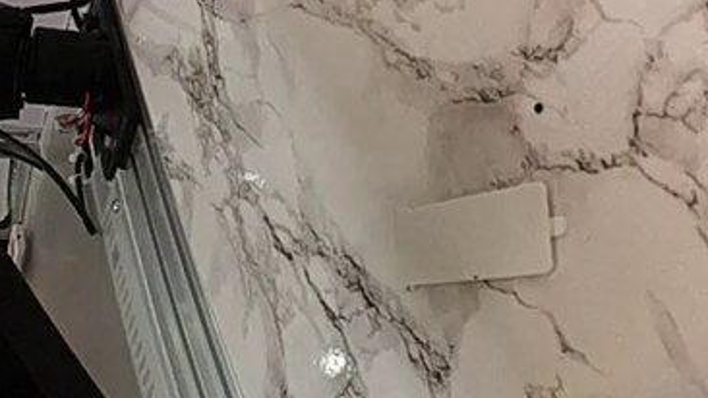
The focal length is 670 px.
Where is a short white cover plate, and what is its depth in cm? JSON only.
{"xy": [484, 236], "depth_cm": 18.4}
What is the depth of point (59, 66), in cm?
47.5
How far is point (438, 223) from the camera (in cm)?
20.1
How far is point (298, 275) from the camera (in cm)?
26.6
